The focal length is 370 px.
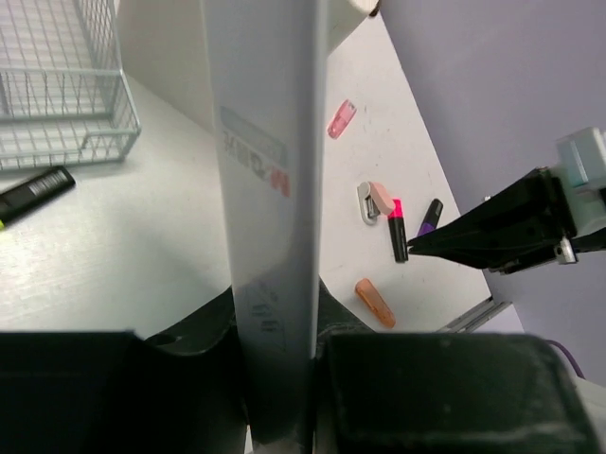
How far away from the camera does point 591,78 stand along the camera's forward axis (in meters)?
0.587

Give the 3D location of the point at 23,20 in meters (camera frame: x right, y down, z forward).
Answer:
(-0.288, -0.222, 0.389)

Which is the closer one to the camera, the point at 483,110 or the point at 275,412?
the point at 275,412

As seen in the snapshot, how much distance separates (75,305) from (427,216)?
0.562 metres

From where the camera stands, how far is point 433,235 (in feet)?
1.161

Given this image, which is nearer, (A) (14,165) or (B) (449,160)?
(A) (14,165)

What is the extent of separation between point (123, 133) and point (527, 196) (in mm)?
358

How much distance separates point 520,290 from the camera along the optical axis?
738 mm

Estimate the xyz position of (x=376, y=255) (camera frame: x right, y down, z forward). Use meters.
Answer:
(0.127, 0.040, 0.586)

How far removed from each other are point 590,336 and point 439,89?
551mm

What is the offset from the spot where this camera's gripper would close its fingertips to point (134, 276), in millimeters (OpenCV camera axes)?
(-162, 31, 235)

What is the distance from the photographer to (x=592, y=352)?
0.664 metres

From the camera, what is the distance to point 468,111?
74.4cm

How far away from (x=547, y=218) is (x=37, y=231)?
0.444 m

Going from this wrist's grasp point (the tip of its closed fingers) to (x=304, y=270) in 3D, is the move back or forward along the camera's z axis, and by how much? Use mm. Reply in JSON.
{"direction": "back", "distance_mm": 83}

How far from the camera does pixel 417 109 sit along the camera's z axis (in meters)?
0.766

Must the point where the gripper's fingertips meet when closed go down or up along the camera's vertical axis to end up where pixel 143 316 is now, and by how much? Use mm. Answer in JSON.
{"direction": "down", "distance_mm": 71}

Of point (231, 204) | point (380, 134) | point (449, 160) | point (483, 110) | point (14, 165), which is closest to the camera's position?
point (231, 204)

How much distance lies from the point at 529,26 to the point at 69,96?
0.721m

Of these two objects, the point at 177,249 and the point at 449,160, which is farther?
the point at 449,160

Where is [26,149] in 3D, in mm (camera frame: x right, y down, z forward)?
(-264, -79, 361)

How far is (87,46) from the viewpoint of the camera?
1.371 feet

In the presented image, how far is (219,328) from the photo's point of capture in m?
0.082

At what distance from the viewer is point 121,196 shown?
0.398 m

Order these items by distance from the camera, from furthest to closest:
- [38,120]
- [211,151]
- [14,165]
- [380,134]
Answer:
[380,134]
[211,151]
[38,120]
[14,165]

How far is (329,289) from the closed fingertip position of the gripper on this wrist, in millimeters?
379

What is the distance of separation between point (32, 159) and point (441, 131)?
734mm
